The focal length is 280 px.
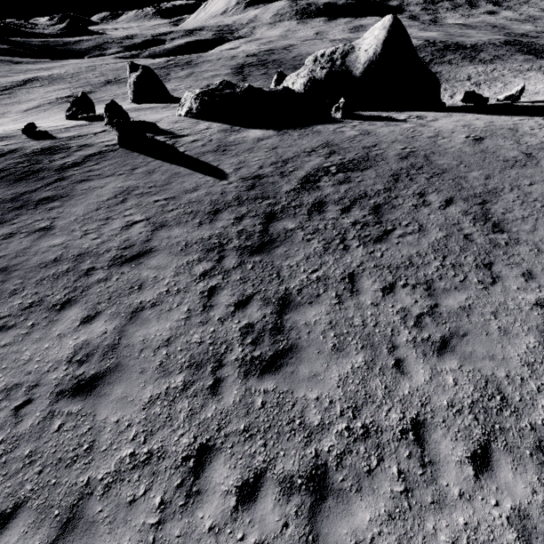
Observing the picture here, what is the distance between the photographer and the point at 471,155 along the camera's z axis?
14.1 meters

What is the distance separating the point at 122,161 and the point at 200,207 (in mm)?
6494

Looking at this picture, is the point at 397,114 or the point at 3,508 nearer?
the point at 3,508

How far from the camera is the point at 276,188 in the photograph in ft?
40.4

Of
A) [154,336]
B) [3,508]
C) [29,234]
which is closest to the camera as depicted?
[3,508]

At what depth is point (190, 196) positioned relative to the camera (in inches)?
470

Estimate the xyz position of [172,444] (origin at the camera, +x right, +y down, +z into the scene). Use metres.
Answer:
(-1.91, 3.30, 5.45)

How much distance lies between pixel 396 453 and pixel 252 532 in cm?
280

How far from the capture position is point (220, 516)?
184 inches

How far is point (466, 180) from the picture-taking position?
12359 millimetres

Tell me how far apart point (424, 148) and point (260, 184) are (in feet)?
30.1

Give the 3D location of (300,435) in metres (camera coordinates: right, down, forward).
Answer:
(0.53, 3.13, 5.50)

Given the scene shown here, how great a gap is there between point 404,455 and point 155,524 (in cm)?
440

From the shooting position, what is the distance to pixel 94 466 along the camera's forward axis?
524 cm

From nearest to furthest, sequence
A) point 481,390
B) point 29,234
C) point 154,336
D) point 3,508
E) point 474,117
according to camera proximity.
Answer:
point 3,508
point 481,390
point 154,336
point 29,234
point 474,117

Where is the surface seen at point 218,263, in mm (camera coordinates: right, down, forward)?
(-1714, -270, 9020)

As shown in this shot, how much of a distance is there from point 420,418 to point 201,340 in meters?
5.03

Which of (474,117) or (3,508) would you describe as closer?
(3,508)

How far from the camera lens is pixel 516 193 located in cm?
1145

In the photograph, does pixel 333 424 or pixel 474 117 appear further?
pixel 474 117

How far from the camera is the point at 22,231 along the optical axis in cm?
1036

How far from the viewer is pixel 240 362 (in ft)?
21.8

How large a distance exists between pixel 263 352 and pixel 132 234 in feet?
22.1
